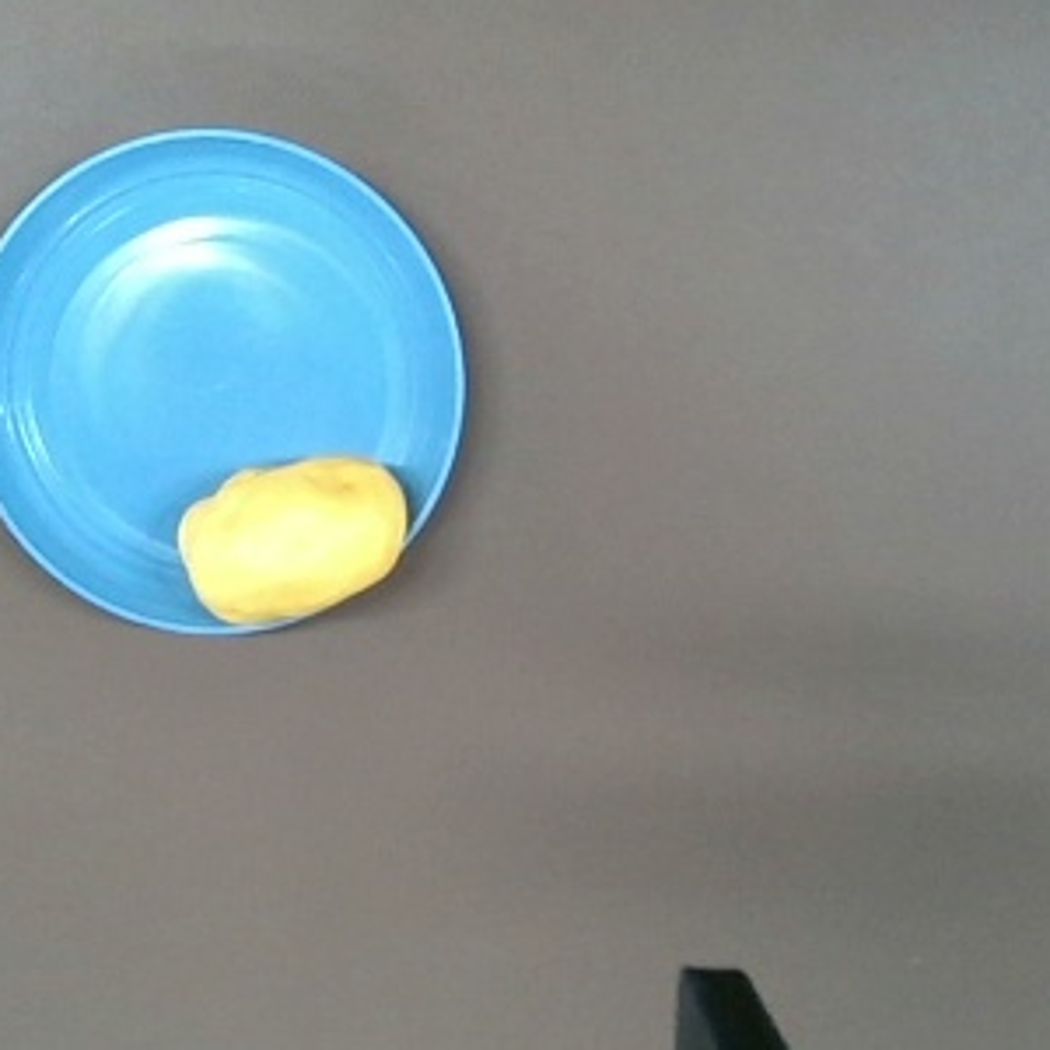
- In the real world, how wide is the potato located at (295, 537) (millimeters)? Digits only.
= 58
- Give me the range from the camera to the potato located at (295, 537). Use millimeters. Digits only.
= 515
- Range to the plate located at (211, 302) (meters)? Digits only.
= 0.552
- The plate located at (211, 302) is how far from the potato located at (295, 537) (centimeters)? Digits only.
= 10.8
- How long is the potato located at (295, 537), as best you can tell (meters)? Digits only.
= 0.087
